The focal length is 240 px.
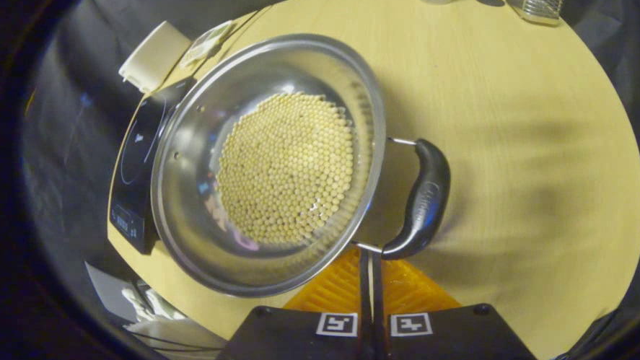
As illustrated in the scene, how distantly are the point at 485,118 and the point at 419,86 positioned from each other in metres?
0.08

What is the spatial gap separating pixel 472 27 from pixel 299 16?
1.096 feet

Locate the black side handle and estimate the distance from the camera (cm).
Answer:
[421, 198], 12.0 cm

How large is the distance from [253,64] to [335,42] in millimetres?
114

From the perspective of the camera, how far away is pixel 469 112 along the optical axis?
0.18 m

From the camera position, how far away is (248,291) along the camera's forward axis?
15.8 cm

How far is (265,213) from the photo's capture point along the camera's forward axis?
0.782ft

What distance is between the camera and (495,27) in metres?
0.18

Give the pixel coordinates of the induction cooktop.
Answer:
[135,169]

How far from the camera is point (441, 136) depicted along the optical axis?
0.19 m

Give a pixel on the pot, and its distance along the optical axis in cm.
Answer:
(268,162), 25.3 cm

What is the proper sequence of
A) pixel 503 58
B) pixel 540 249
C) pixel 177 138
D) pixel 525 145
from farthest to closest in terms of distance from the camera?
pixel 177 138 > pixel 503 58 > pixel 525 145 > pixel 540 249

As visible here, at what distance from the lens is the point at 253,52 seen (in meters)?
0.22

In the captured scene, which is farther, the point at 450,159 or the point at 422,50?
the point at 422,50

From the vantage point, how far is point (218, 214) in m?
0.26

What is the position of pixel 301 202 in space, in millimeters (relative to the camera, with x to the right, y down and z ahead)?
(-19, 25, 224)

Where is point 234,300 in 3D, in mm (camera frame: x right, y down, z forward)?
(-111, 164, 231)

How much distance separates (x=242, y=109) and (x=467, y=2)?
1.349ft

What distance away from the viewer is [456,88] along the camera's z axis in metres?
0.19

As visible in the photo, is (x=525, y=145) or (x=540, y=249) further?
(x=525, y=145)
